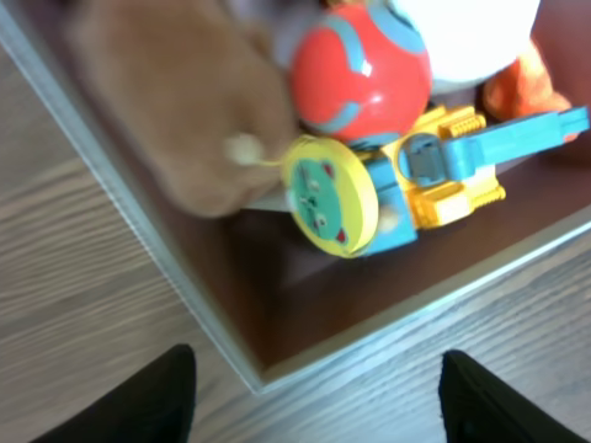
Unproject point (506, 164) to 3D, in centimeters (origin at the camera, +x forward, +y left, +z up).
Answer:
(22.8, -12.5, 3.4)

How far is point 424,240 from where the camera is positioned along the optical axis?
0.692ft

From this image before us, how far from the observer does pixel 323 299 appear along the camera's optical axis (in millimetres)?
217

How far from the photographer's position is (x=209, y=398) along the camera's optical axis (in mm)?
280

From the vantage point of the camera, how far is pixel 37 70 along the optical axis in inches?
5.54

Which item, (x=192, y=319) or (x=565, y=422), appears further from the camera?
(x=565, y=422)

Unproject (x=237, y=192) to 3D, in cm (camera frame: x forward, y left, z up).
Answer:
(16.7, 2.4, 1.2)

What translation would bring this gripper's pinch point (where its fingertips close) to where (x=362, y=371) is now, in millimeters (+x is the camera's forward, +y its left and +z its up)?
(179, -41, -70)

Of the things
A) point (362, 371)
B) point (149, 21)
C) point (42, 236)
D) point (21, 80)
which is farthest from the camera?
point (362, 371)

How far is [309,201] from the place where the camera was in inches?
6.83

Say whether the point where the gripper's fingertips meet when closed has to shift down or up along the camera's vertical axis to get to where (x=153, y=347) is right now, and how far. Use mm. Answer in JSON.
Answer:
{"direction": "down", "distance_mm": 50}

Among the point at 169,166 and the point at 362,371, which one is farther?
the point at 362,371

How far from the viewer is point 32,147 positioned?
237mm

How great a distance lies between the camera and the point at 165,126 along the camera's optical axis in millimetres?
150

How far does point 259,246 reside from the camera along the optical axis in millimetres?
250

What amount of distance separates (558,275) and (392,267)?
136mm

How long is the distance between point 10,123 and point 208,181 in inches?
5.87

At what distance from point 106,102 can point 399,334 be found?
218mm

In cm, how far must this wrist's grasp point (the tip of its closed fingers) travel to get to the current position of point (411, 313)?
8.4

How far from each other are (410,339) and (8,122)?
0.910 ft

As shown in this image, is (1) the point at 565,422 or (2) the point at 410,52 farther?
(1) the point at 565,422

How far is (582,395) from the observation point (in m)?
0.279

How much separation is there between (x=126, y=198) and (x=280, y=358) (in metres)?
0.093

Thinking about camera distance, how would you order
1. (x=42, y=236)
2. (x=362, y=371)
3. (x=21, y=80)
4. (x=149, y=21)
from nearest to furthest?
(x=149, y=21)
(x=21, y=80)
(x=42, y=236)
(x=362, y=371)

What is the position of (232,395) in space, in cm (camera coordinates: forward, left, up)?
(28.0, 4.4, -12.1)

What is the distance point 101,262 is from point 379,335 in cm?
18.0

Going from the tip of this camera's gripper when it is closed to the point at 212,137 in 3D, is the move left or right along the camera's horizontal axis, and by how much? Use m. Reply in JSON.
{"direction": "left", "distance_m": 0.036}
